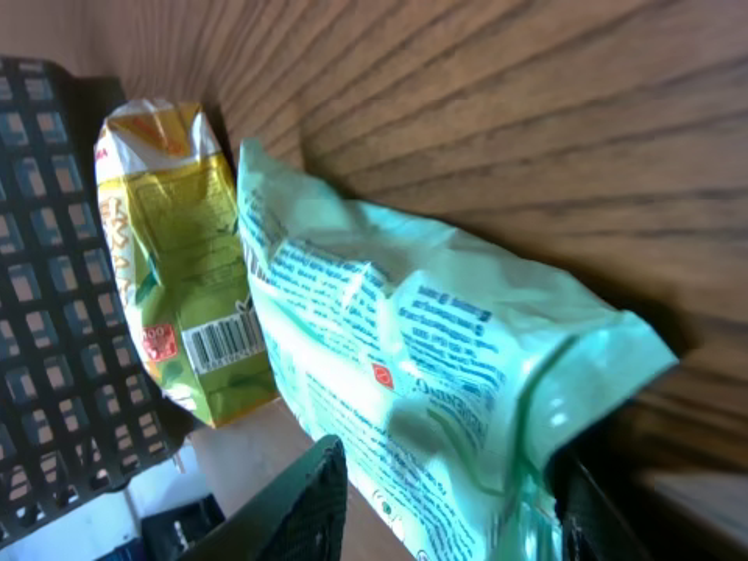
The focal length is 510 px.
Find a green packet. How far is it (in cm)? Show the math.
Location: (162, 172)
Edges: (145, 100), (214, 426)
Apparent span = √((214 - 145)² + (426 - 100)²) = 333 px
True span ≈ 13.3 cm
Distance = focal length · true span / apparent span = 510 · 13.3 / 333 = 20.4 cm
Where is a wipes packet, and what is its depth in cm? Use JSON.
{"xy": [452, 356], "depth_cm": 9.0}
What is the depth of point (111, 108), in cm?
40.3
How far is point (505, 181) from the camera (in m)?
0.093
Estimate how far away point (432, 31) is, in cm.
9.7
